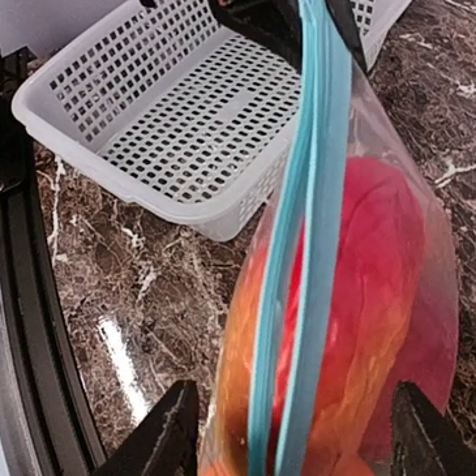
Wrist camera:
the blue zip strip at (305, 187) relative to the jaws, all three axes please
right by 0.002 meters, up by 0.040 meters and forward by 0.030 meters
